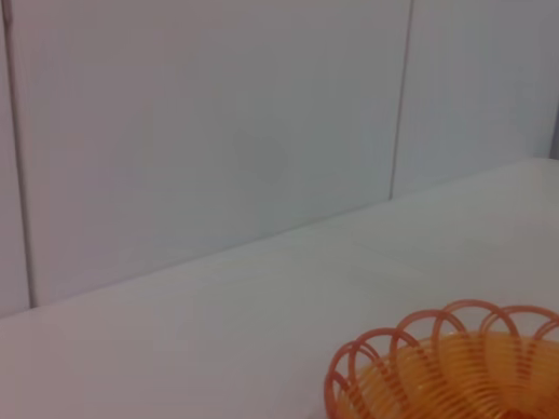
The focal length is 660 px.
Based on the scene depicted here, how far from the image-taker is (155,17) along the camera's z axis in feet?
1.440

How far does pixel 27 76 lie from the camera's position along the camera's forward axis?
393 millimetres

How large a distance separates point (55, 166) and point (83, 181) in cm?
2.2

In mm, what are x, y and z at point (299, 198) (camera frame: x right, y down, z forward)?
(18, -10, 589)

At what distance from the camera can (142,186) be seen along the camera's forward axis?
1.541 ft

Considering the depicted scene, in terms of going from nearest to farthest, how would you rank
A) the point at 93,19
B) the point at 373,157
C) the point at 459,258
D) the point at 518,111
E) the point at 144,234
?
the point at 93,19, the point at 144,234, the point at 459,258, the point at 373,157, the point at 518,111

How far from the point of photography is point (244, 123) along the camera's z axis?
0.518 m

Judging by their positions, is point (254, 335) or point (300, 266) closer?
point (254, 335)

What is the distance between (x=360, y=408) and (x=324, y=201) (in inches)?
13.20

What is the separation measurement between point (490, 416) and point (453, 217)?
1.131 feet

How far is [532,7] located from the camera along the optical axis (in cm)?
76.9

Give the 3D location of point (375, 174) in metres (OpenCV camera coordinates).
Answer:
(0.096, -0.035, 0.657)

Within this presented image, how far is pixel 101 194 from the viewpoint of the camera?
0.450 meters

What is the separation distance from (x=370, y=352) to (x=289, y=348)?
9.9cm

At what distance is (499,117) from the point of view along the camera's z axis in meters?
0.792

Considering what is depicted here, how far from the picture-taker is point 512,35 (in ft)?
2.481

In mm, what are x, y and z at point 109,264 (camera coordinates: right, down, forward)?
(-121, 39, 471)

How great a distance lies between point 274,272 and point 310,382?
148 mm

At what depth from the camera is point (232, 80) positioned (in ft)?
1.632

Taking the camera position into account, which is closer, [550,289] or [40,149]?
[40,149]

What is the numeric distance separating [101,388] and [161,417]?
43 millimetres

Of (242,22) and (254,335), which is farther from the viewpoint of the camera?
(242,22)

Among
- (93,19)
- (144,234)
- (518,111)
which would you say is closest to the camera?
(93,19)
